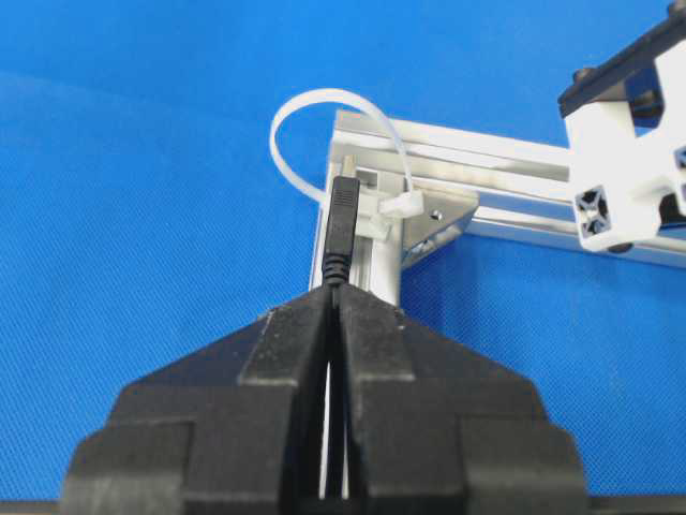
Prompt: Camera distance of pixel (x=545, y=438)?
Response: Around 70 mm.

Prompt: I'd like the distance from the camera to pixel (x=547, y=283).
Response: About 276 mm from the camera.

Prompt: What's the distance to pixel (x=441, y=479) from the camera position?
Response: That's 66 mm.

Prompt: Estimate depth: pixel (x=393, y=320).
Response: Looks like 114 mm.

